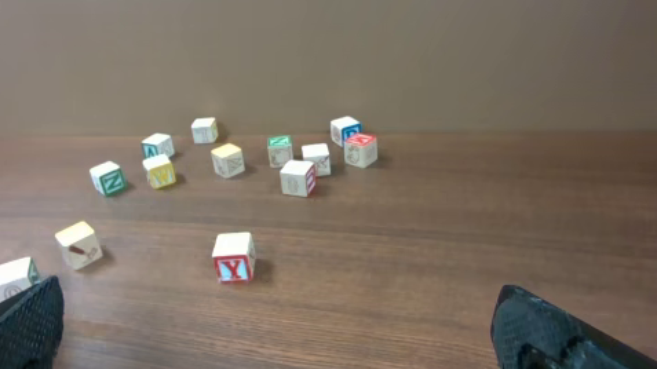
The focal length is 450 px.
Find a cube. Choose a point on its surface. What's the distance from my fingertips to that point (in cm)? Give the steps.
Where the fingertips would meet: at (277, 305), depth ≈ 9.5 cm
Cube: at (234, 247), depth ≈ 38.1 cm
Ahead = object depth - fingertip depth = 38.1 - 9.5 = 28.6 cm
Right of the fingertips ≈ -3.7 cm
Down from the fingertips ≈ 5.5 cm
Total distance = √(ahead² + right² + down²) = √(28.6² + (-3.7)² + 5.5²) = 29.4 cm
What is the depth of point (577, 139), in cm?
53.9
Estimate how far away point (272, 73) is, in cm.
63.3
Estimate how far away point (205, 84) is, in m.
0.668
